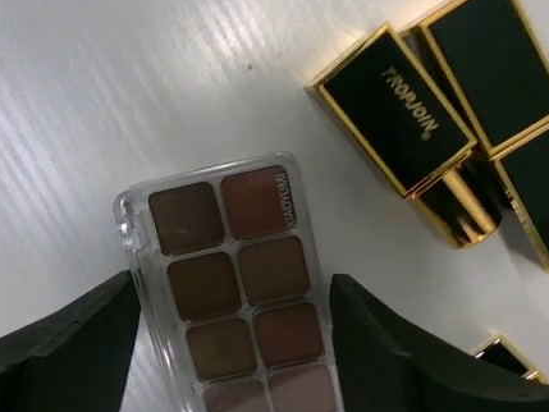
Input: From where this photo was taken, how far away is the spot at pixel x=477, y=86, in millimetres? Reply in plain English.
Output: In this image, the depth of the spot at pixel x=477, y=86 is roughly 121 millimetres.
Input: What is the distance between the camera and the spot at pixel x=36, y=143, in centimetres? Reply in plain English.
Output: The spot at pixel x=36, y=143 appears at a camera distance of 13.9 centimetres.
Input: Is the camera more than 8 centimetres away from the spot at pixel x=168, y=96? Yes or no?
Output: Yes
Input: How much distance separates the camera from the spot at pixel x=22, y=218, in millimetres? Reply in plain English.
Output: The spot at pixel x=22, y=218 has a depth from the camera of 144 millimetres.
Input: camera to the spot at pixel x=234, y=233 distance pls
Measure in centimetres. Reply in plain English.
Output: The depth of the spot at pixel x=234, y=233 is 13.9 centimetres.
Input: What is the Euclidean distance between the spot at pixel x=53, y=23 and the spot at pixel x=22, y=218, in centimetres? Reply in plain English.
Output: The straight-line distance between the spot at pixel x=53, y=23 and the spot at pixel x=22, y=218 is 5.6 centimetres.
